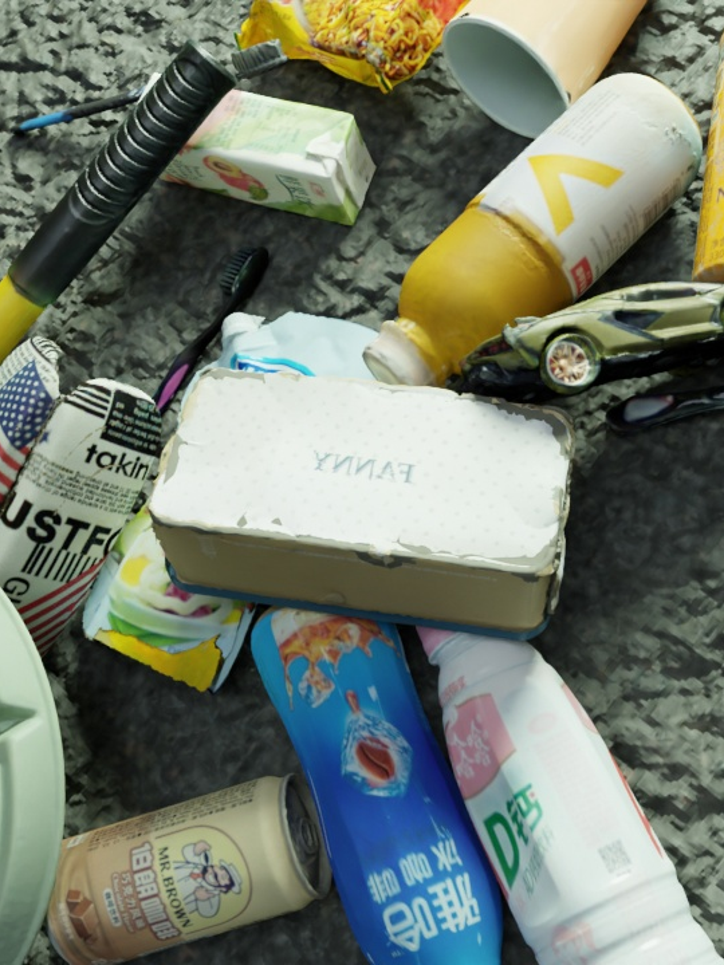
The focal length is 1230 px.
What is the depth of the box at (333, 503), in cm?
51.7
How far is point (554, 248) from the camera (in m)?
0.54
